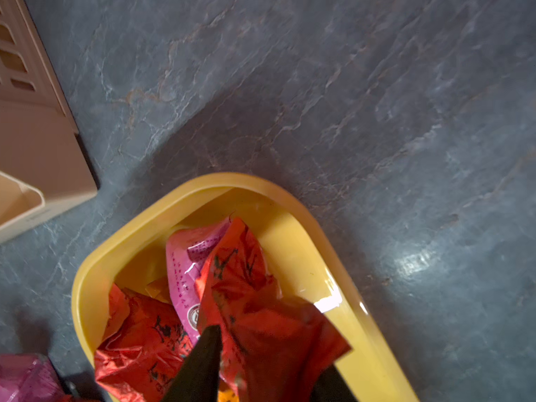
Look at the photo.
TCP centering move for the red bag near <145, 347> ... Left by 6.5 centimeters, down by 4.3 centimeters.
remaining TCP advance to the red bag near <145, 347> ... 2.7 centimeters.
